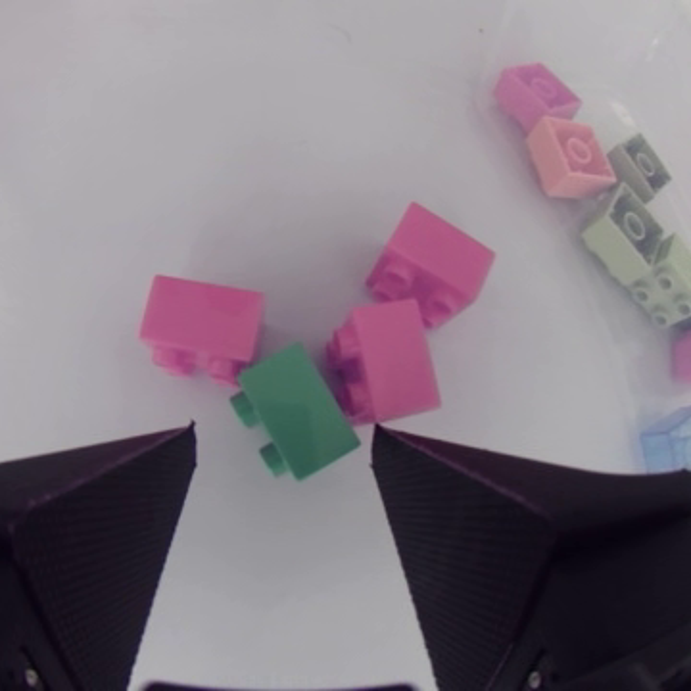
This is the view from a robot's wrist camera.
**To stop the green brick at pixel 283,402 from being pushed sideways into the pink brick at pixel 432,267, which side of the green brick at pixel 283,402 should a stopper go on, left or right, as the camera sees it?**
right

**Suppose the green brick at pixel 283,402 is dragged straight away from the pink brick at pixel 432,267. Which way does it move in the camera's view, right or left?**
left

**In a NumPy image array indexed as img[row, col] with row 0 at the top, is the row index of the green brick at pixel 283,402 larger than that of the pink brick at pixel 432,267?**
yes

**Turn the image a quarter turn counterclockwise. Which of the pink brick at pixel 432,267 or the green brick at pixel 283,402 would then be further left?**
the pink brick

